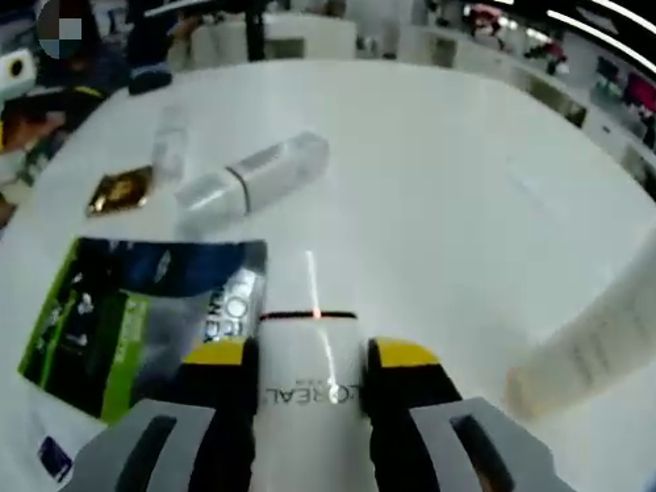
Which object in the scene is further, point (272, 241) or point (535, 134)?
point (535, 134)

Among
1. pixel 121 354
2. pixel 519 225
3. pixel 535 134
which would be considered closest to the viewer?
pixel 121 354

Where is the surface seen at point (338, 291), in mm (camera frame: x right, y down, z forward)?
(6, 25, 155)

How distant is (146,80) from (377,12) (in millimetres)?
4072

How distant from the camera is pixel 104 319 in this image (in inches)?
4.66

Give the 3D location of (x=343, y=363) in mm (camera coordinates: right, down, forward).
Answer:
(6, 45, 100)

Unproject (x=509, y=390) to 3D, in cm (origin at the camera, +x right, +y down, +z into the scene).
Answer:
(10.0, 8.1, 11.5)

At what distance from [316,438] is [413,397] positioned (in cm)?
3.8

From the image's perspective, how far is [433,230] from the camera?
0.194 meters

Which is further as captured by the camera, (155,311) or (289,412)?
(155,311)

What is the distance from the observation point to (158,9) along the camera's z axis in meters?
0.414

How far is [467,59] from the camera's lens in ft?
6.754

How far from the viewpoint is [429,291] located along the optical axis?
159 mm

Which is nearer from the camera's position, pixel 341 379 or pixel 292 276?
pixel 341 379

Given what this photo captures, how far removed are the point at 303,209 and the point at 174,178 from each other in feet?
0.403

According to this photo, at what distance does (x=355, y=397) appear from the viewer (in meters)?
0.093

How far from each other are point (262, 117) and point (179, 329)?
10.57 inches

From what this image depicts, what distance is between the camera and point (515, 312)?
0.149 m

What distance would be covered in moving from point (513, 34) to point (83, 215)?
15.153ft

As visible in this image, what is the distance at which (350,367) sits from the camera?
3.94 inches

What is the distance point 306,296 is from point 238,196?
0.080 metres

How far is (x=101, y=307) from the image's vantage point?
0.123 metres

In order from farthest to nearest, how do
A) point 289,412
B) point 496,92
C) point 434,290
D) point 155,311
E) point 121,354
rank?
1. point 496,92
2. point 434,290
3. point 155,311
4. point 121,354
5. point 289,412
